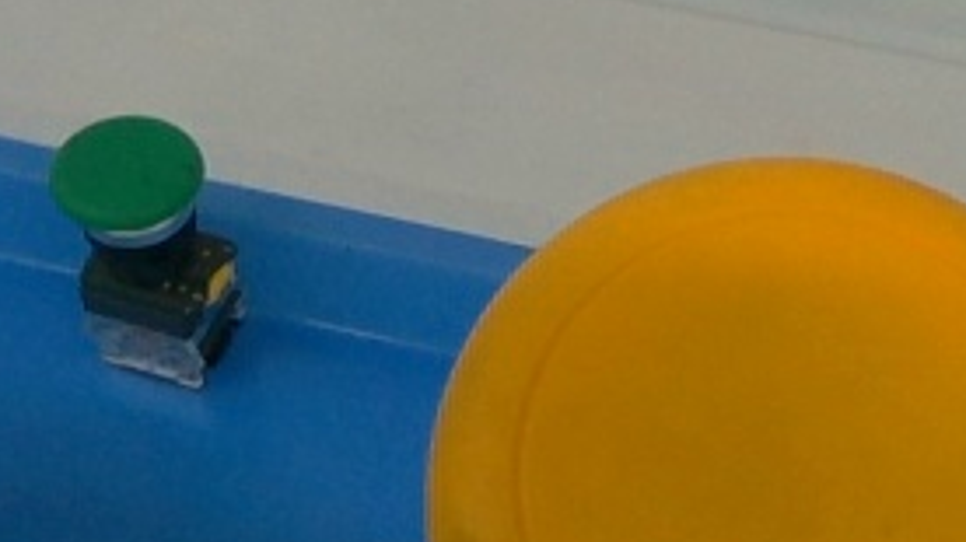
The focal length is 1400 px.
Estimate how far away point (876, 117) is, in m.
0.497
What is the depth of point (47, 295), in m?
0.412
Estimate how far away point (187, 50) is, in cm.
49.2
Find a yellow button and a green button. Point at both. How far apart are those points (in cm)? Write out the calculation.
Yellow button: pixel (796, 491), depth: about 6.9 cm
Green button: pixel (127, 173), depth: about 34.6 cm
Gap in the image plane: about 13.6 cm
Depth gap = 34.6 - 6.9 = 27.7 cm
Total distance = sqrt(gap in the image plane^2 + depth gap^2) = sqrt(13.6^2 + 27.7^2) = 30.9 cm
